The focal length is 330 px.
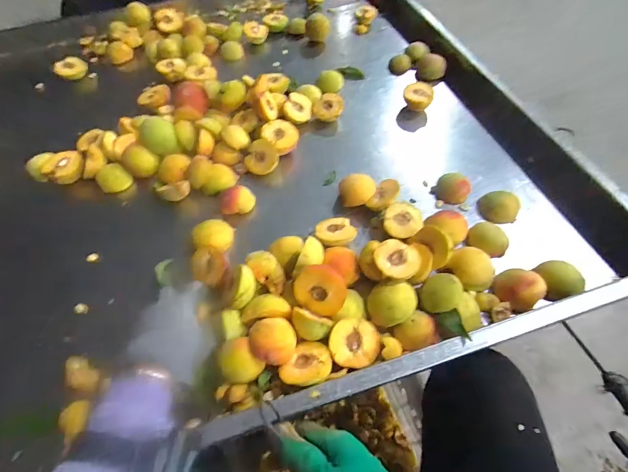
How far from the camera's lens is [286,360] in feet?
1.32

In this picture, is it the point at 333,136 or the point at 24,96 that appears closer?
the point at 333,136

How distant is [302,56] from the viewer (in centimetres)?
83.8

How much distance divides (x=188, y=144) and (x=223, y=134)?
6.7 centimetres

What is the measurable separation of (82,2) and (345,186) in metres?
1.09

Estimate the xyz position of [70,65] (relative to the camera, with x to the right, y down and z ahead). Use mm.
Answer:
(-583, -408, 796)

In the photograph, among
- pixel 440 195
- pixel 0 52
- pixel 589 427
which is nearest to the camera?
pixel 440 195

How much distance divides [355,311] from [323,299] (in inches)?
1.99

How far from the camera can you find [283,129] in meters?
0.61

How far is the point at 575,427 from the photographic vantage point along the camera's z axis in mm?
763

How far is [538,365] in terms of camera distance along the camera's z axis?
0.81 meters

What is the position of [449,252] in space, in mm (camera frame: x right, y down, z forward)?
(187, 22, 458)

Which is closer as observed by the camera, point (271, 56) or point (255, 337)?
point (255, 337)

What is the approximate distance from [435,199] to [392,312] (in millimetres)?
235

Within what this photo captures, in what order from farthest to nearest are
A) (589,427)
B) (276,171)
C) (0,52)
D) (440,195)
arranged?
1. (0,52)
2. (589,427)
3. (276,171)
4. (440,195)

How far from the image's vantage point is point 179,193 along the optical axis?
1.871ft

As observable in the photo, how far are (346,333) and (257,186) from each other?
34.1 cm

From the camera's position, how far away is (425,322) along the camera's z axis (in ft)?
1.39

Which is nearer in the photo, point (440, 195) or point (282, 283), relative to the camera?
point (282, 283)

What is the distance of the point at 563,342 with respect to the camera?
0.77 metres

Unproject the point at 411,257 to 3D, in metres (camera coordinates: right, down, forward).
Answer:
(0.129, 0.029, 0.441)

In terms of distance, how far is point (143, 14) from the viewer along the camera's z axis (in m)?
0.88

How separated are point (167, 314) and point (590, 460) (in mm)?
924
